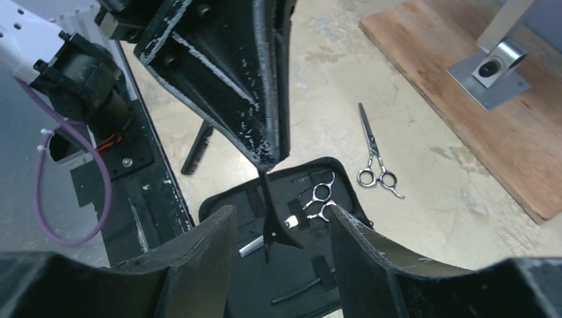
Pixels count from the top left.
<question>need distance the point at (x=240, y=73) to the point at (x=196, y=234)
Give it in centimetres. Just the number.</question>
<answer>8.1</answer>
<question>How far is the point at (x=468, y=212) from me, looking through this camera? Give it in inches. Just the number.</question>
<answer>15.7</answer>
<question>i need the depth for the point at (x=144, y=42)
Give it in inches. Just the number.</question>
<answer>5.3</answer>
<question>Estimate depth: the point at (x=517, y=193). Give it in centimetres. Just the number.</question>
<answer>39.8</answer>
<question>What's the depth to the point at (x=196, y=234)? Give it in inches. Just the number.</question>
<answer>3.8</answer>
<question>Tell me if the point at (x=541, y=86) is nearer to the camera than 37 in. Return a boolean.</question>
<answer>true</answer>
